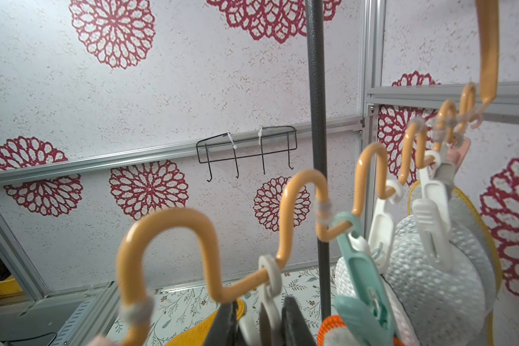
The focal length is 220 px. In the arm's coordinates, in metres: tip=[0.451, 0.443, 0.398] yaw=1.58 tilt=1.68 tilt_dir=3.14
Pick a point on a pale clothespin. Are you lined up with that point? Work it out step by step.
Pale clothespin: at (267, 319)
Spot straight below the gripper: (260, 310)
Gap right in the picture ≈ 0.003 m
Gap up in the picture ≈ -0.009 m
Picture right, in the arm's axes = (cos(yaw), sin(yaw)) = (cos(1.58), sin(1.58)) = (-0.009, 1.000)
Picture up, in the arm's axes = (-sin(yaw), cos(yaw)) = (-1.000, -0.009)
Move = gap right × picture right + gap up × picture up = 0.003 × (-0.009, 1.000) + (-0.009) × (-1.000, -0.009) = (0.009, 0.003) m
Goal = tip + move = (0.451, 0.443) + (0.009, 0.003) = (0.460, 0.446) m
Distance to move = √(0.009² + 0.003²) = 0.009 m
Lined up (within 0.02 m)? 0.009 < 0.02, so yes
